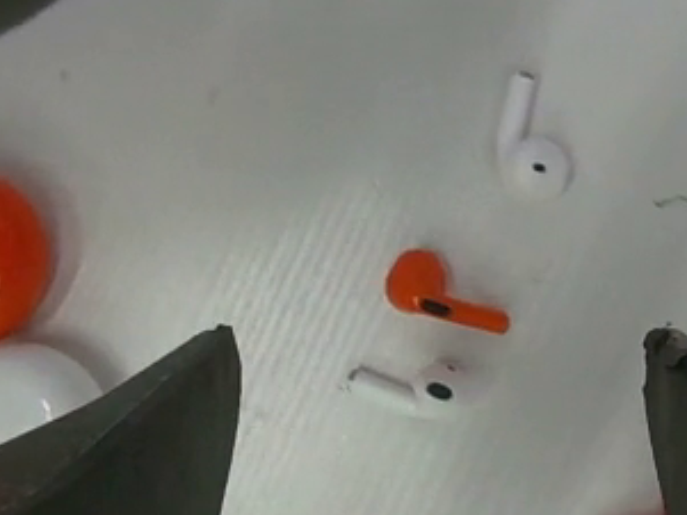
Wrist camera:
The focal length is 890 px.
Prompt: How far apart, point to point, are the spot at 19,368 and the spot at 621,393 (inches)? Tell me briefly.
Response: approx 6.1 inches

Prompt: What's the camera's distance to the spot at 621,393 (inches)? Tell me briefly.
Response: 8.5 inches.

Prompt: The spot at 37,509 to the spot at 94,256, how far (inches)? Answer in a sentence.
Response: That's roughly 7.0 inches.

Prompt: So how far is the spot at 644,121 from the spot at 183,468 (inches)? Tell me briefly.
Response: Best guess: 5.9 inches.

Prompt: How much distance separates the camera from the spot at 19,368 (inches)? Tell me briefly.
Response: Somewhere near 9.5 inches.

Prompt: Please identify which of the spot at 94,256 and the spot at 37,509 is nearest the camera. Tell me briefly.
Response: Going with the spot at 37,509.

Prompt: Is the spot at 644,121 nearer the camera than the spot at 183,468, or is it the reverse? Answer in a sentence.
Response: The spot at 183,468 is in front.

Prompt: Give me the range from the camera to the spot at 446,208. I need it in inches. Tell me briefly.
Response: Approximately 9.0 inches.

